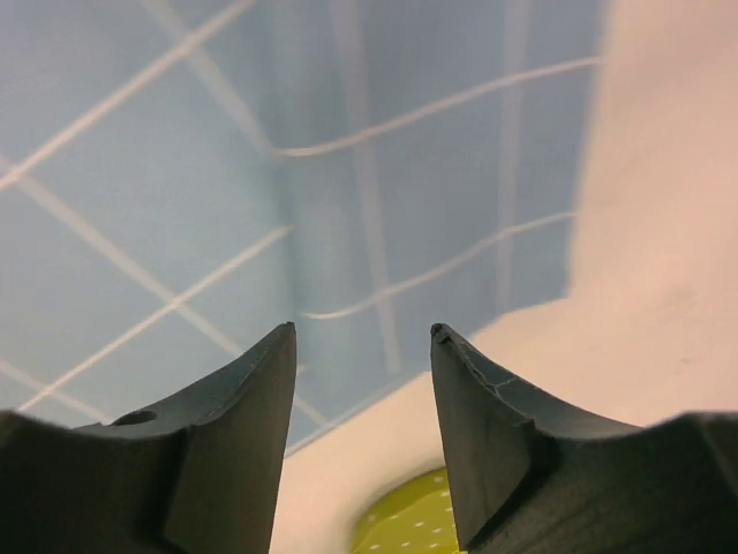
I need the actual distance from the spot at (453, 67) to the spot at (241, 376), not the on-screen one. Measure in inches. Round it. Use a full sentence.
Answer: The straight-line distance between the spot at (453, 67) and the spot at (241, 376) is 6 in.
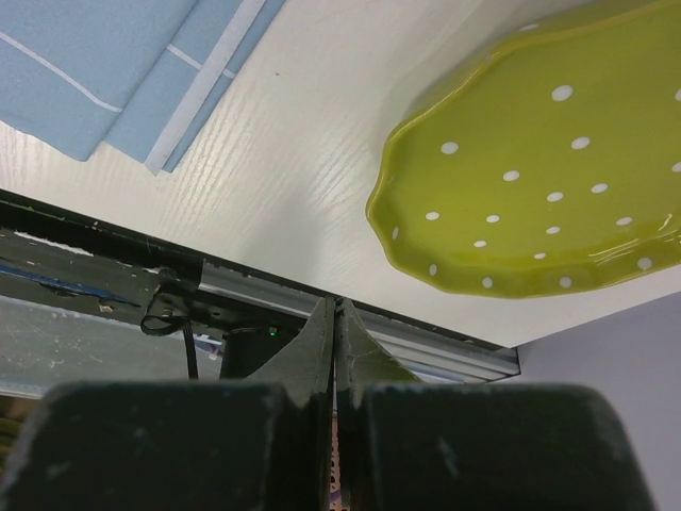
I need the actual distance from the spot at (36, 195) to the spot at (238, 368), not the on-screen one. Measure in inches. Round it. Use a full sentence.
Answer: The straight-line distance between the spot at (36, 195) and the spot at (238, 368) is 7 in.
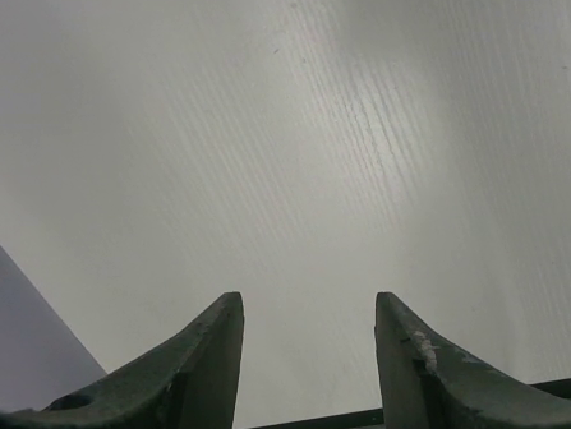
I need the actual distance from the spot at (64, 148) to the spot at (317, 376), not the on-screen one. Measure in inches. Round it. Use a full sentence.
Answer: The straight-line distance between the spot at (64, 148) and the spot at (317, 376) is 9 in.
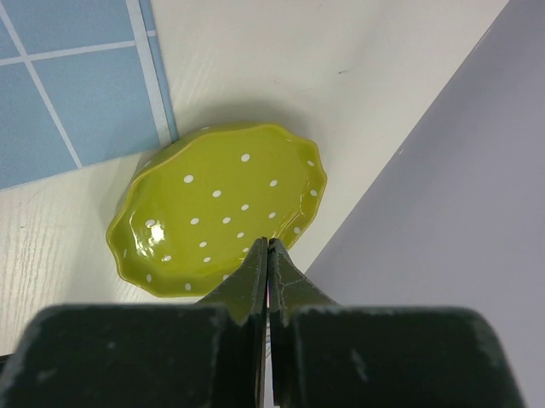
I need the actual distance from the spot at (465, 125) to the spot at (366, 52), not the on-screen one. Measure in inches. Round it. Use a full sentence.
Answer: The straight-line distance between the spot at (465, 125) and the spot at (366, 52) is 8 in.
